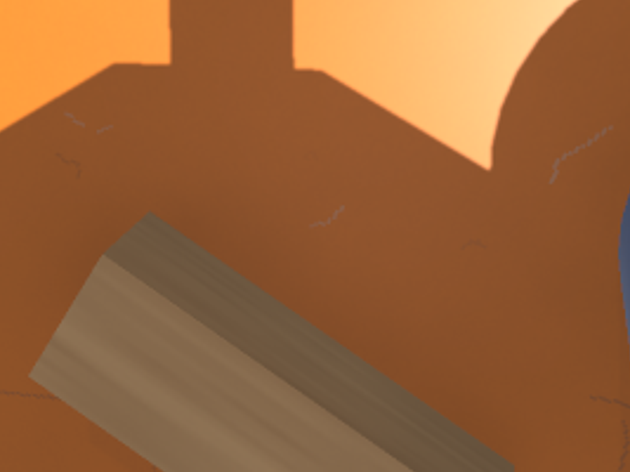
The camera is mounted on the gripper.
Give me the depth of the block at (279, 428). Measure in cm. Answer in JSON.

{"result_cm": 16.3}

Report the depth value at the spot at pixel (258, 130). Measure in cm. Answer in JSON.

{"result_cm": 17.0}

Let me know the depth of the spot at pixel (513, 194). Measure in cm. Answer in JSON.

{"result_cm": 16.6}

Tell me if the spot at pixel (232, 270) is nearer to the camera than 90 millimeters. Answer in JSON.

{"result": false}

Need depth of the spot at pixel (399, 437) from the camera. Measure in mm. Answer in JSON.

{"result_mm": 166}

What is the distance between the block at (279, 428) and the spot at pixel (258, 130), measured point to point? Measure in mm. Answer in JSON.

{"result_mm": 46}

